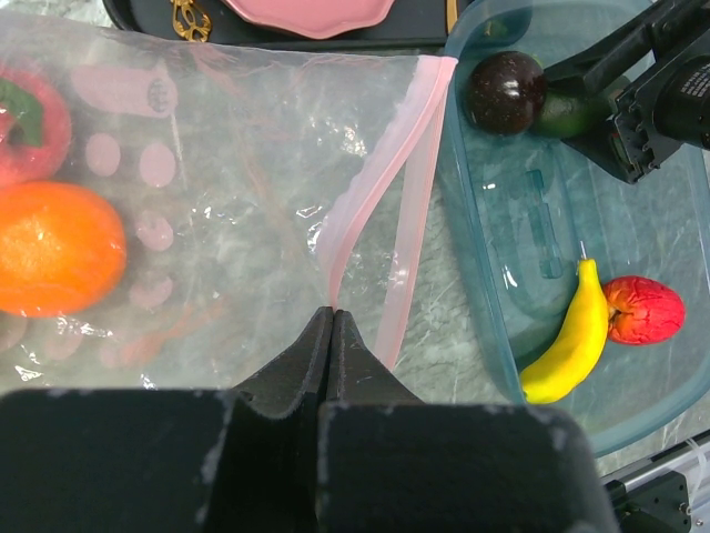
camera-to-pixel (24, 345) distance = 27 cm
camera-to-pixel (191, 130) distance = 31 cm
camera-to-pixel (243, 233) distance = 32 cm
